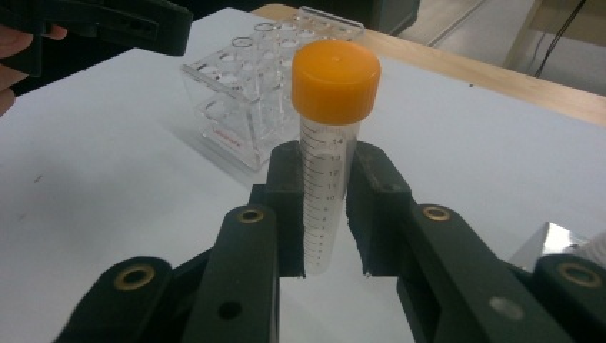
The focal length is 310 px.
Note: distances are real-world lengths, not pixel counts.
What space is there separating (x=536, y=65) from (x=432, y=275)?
1.664 meters

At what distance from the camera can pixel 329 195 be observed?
0.091 meters

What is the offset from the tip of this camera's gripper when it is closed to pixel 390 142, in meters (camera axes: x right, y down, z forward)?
(0.074, -0.034, 0.178)

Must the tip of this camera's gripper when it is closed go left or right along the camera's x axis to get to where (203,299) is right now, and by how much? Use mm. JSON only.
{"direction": "left", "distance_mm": 25}

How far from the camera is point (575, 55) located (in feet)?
5.693

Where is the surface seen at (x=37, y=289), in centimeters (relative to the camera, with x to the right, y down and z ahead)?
(-17.4, 7.8, 20.3)

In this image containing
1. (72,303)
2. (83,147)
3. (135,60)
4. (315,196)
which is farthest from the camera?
(135,60)

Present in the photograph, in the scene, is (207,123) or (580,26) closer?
(207,123)

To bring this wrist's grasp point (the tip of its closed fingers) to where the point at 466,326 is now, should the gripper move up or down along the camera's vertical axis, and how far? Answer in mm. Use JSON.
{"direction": "down", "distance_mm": 18}

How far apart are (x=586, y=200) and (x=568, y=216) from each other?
26 millimetres

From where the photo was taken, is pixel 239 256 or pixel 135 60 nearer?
pixel 239 256

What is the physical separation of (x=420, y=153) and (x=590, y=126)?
17.5cm

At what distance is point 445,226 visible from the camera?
6.9 centimetres

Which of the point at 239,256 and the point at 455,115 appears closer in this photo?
the point at 239,256

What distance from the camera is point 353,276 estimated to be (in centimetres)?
20.6

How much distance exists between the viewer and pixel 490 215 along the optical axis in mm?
235

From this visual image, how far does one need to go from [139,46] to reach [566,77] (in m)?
2.069

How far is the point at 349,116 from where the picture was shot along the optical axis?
6.6 cm

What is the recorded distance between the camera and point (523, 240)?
22.0 centimetres

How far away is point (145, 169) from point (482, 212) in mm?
282

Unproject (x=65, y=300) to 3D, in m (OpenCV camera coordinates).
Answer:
(-0.152, 0.083, 0.197)

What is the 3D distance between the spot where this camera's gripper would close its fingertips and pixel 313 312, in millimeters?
112

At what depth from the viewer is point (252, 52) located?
0.271 m

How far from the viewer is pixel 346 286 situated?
7.93 inches

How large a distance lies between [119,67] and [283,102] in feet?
0.876

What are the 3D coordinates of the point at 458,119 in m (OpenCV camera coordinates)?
(0.157, -0.052, 0.312)

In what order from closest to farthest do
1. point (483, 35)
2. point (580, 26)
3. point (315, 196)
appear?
point (315, 196) < point (580, 26) < point (483, 35)
